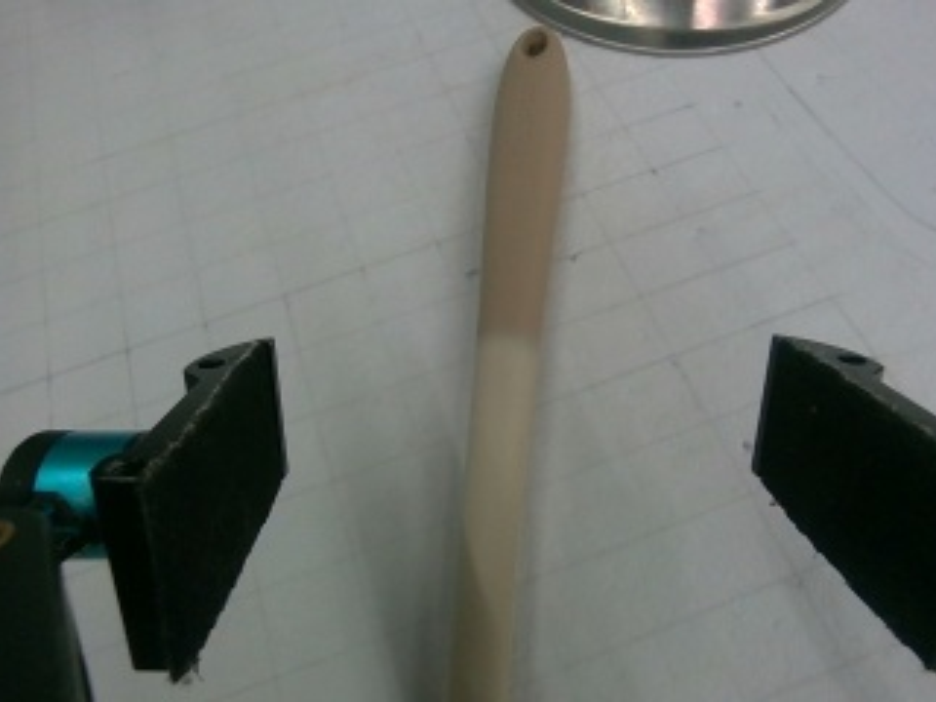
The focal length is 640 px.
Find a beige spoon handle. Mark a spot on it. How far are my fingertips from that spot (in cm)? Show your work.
Where the fingertips would meet: pixel (503, 387), depth ≈ 11.2 cm
Beige spoon handle: pixel (533, 95), depth ≈ 19.9 cm
Ahead = object depth - fingertip depth = 19.9 - 11.2 = 8.7 cm
Right of the fingertips ≈ 1.6 cm
Down from the fingertips ≈ -8.6 cm
Total distance = √(ahead² + right² + down²) = √(8.7² + 1.6² + (-8.6)²) = 12.3 cm
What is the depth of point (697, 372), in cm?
16.4
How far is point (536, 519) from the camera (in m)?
0.152
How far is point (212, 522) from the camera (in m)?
0.076
